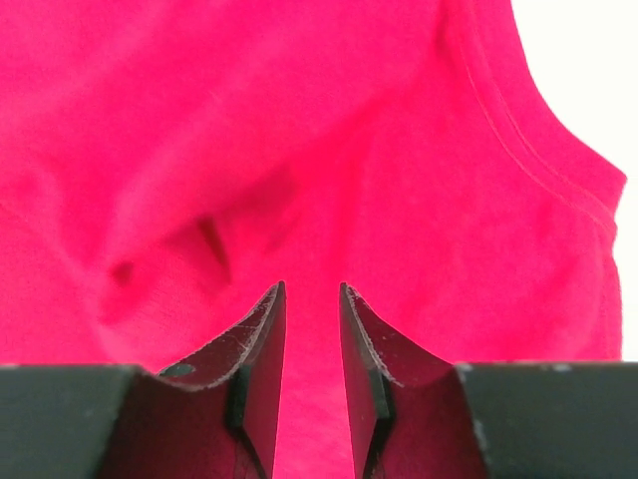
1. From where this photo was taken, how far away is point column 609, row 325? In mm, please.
184 mm.
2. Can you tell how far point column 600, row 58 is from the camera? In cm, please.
18 cm.
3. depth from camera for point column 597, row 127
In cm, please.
18 cm.
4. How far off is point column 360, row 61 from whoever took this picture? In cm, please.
16 cm.
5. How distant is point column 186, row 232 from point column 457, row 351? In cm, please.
13 cm.
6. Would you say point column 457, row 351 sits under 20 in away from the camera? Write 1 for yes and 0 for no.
1
